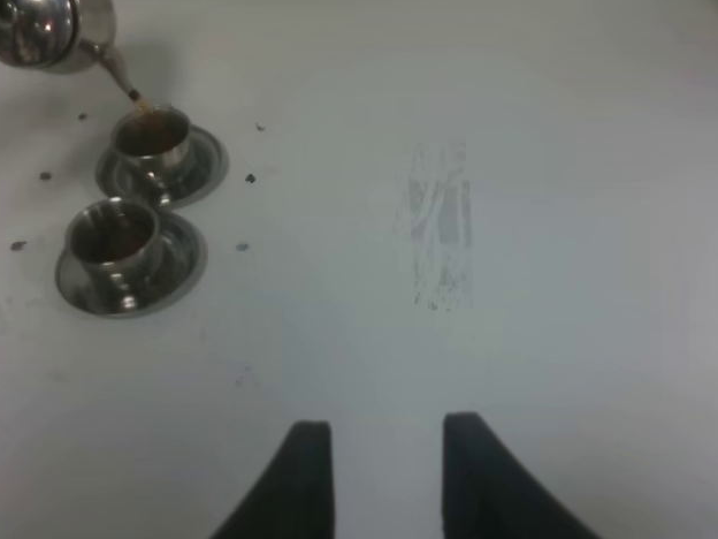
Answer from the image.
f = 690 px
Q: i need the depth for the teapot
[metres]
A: 0.417
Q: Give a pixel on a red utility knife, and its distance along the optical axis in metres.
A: Not visible.
